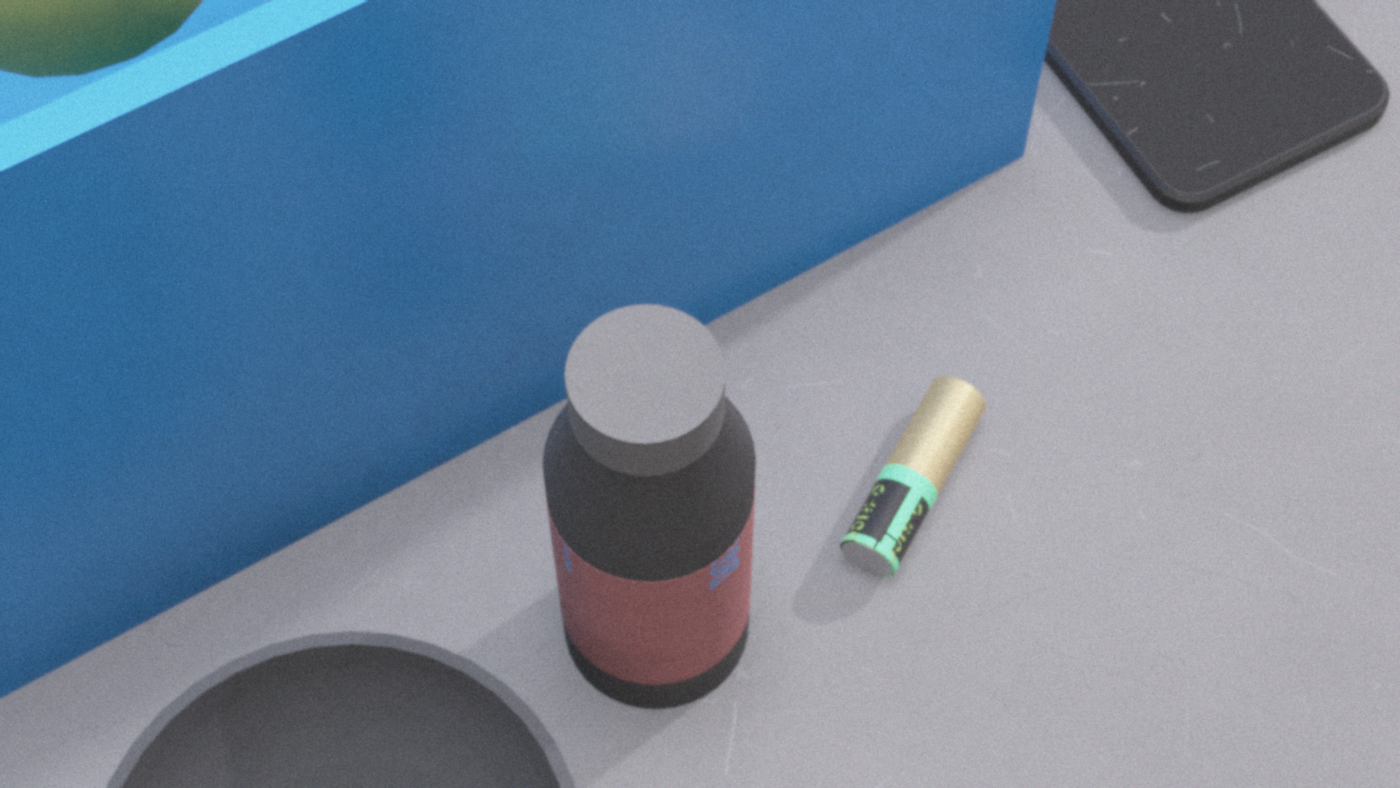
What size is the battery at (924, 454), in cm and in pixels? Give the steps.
Actual span ≈ 5.2 cm
Edges: (861, 569), (965, 382)
Span in the image = sqrt((965 - 861)^2 + (569 - 382)^2) = 214 px
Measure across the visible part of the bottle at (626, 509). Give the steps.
Actual span ≈ 4.2 cm
Edges: (548, 518), (754, 495)
Span in the image = sqrt((754 - 548)^2 + (518 - 495)^2) = 207 px
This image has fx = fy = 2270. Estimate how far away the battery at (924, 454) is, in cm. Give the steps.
Distance = focal length * actual span / span in the image = 2270 * 5.2 / 214 = 55.2 cm
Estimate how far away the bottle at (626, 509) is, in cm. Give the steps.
Distance = focal length * actual span / span in the image = 2270 * 4.2 / 207 = 46.1 cm
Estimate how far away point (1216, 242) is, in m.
0.57
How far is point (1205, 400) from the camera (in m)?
0.55
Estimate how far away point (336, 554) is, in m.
0.53
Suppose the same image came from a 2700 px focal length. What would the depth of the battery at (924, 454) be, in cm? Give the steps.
Distance = focal length * actual span / span in the image = 2700 * 5.2 / 214 = 65.6 cm
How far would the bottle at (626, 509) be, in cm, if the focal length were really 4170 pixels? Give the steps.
Distance = focal length * actual span / span in the image = 4170 * 4.2 / 207 = 84.6 cm
